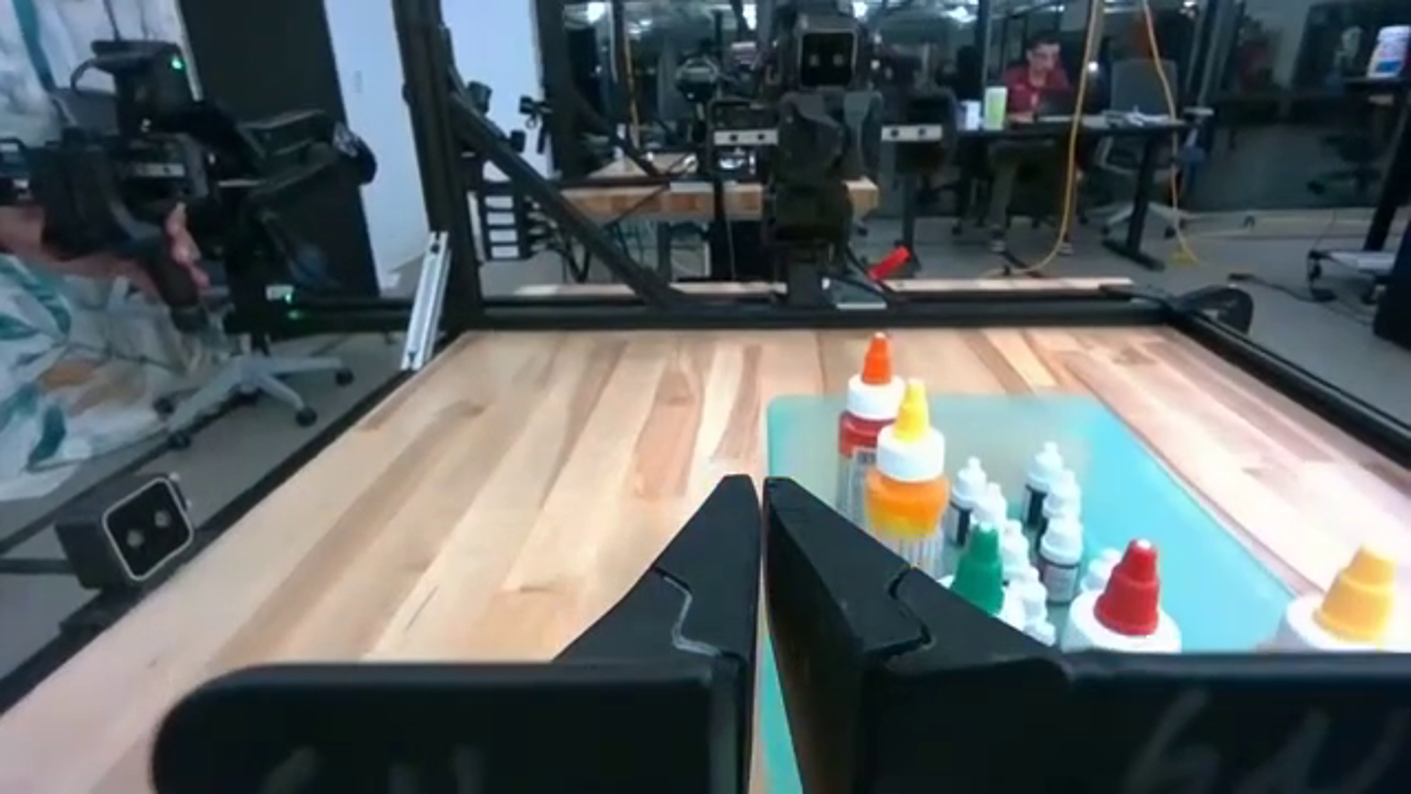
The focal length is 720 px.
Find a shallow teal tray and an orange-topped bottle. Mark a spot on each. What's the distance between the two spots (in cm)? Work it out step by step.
Shallow teal tray: pixel (1222, 594), depth ≈ 28.3 cm
Orange-topped bottle: pixel (909, 486), depth ≈ 29.7 cm
Difference in the image plane ≈ 12.9 cm
Depth difference = 29.7 − 28.3 = 1.4 cm
Total distance = √(difference in the image plane² + depth difference²) = √(12.9² + 1.4²) = 13.0 cm
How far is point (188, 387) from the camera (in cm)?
279.5
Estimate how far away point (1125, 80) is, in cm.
421.9
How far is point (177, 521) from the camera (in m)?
0.39
